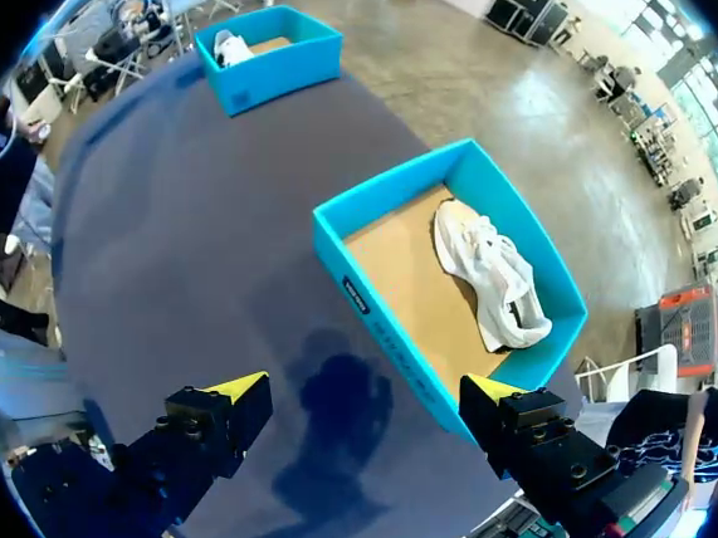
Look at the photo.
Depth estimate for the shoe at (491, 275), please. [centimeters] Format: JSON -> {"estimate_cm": 35.9}
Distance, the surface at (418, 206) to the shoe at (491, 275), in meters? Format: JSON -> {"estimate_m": 0.194}
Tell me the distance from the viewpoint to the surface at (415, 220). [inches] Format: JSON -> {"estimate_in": 18.6}
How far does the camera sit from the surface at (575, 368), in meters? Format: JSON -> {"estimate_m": 1.283}
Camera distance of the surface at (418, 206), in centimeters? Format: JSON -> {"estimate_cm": 48.0}
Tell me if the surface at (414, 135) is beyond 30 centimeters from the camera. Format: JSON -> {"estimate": true}
